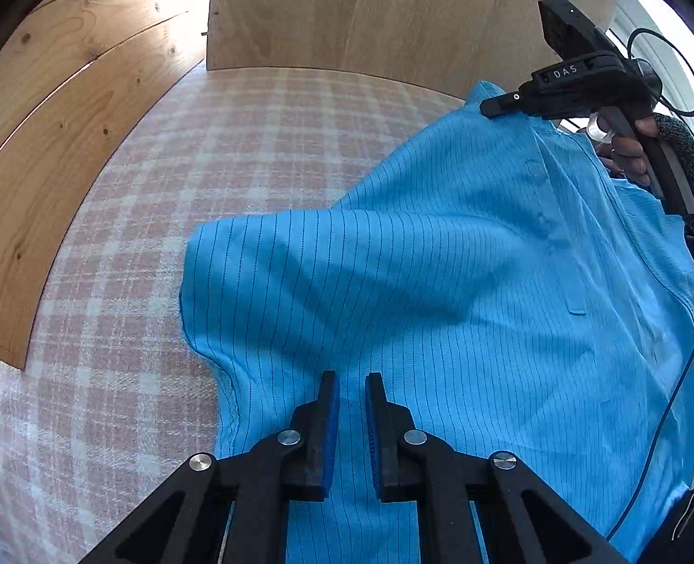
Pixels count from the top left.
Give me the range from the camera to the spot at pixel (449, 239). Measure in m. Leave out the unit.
0.130
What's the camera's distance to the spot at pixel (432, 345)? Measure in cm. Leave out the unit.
13.9
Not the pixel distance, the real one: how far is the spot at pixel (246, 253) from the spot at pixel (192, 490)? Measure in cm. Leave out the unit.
8.1
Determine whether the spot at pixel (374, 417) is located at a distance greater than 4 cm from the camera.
Yes.
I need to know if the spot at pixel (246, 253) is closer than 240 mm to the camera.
Yes.
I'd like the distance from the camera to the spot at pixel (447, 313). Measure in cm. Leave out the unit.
14.3
